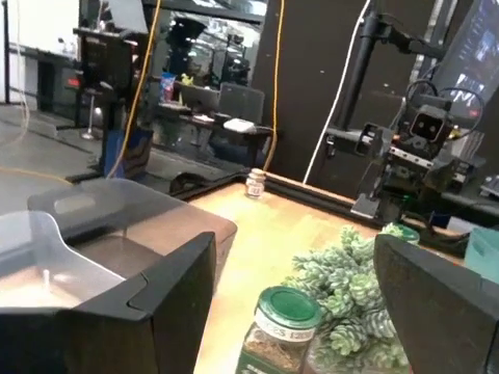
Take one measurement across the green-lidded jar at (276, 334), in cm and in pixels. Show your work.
Physical span ~ 4.1 cm
Edge pixels: (251, 326), (309, 346)
Apparent span = sqrt((309 - 251)**2 + (346 - 326)**2) = 61 px
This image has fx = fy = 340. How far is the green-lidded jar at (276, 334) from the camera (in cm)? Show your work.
Distance from the camera = focal length * physical span / apparent span = 340 * 4.1 / 61 = 22.9 cm
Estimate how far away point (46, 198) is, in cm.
36.5
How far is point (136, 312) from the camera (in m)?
0.059
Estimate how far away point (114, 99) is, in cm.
235.9
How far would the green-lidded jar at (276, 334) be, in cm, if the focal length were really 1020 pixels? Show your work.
Distance from the camera = focal length * physical span / apparent span = 1020 * 4.1 / 61 = 68.6 cm
